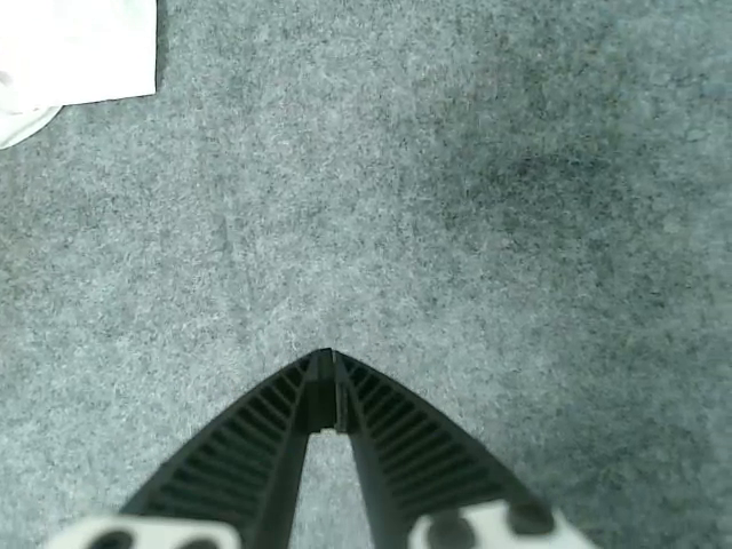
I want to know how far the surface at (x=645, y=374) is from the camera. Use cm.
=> I'd say 21.7 centimetres.
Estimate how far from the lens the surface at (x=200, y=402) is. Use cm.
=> 24.2 centimetres, roughly.
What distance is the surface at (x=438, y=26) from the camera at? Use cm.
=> About 21.8 centimetres from the camera.
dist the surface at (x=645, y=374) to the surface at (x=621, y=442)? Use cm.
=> About 3.0 centimetres, straight-line.
